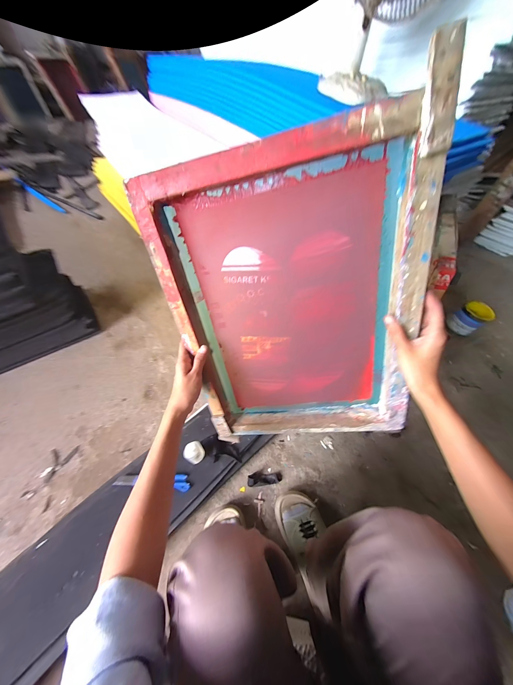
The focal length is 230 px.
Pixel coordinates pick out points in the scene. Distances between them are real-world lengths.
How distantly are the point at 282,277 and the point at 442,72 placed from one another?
0.769 feet

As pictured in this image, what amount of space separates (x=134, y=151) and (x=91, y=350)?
47.10 inches

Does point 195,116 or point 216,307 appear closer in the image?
point 216,307

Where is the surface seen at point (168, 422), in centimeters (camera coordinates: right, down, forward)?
(-12.9, 11.7, 34.3)

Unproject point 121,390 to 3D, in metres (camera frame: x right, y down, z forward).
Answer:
(-0.435, 0.155, 0.756)

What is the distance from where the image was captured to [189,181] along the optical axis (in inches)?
10.82

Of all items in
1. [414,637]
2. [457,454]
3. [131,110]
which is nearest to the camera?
[414,637]

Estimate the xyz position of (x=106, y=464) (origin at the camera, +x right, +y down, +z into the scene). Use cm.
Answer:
(-41.6, 33.7, 64.8)

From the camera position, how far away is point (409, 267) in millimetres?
286

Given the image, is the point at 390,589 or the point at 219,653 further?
the point at 219,653

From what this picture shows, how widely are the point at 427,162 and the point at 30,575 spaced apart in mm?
927

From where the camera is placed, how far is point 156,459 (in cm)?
31.7

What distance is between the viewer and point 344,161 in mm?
272

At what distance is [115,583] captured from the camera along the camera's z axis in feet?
0.78

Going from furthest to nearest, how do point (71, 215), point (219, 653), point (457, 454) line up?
point (71, 215), point (219, 653), point (457, 454)

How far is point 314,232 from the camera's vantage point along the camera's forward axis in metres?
0.32

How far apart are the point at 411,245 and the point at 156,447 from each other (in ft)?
1.37

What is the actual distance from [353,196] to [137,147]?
1568mm

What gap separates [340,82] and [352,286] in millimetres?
603

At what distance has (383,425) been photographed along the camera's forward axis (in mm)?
425

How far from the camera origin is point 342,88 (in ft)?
1.85

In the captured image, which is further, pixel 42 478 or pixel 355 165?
pixel 42 478

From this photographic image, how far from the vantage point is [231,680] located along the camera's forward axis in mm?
393
